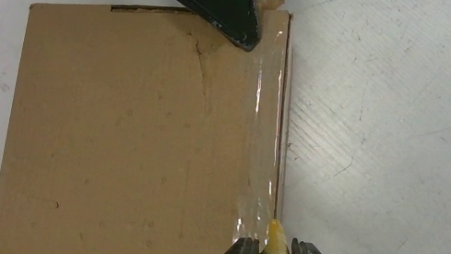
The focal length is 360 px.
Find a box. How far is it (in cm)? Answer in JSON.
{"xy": [144, 150], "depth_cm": 21.9}
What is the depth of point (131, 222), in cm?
21.0
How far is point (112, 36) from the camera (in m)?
0.234
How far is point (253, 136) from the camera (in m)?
0.218
